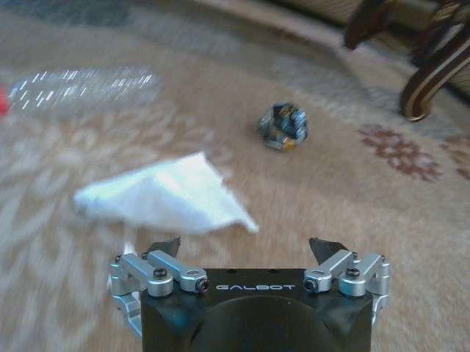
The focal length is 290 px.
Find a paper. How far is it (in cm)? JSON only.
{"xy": [161, 194], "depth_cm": 29.6}
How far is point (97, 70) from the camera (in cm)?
53.6
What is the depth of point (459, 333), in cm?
33.6
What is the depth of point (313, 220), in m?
0.407
